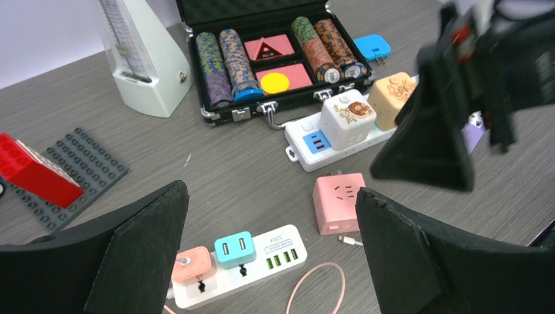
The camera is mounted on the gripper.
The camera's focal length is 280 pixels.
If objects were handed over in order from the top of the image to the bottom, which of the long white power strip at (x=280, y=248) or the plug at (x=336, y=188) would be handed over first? the plug
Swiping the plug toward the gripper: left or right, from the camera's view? left
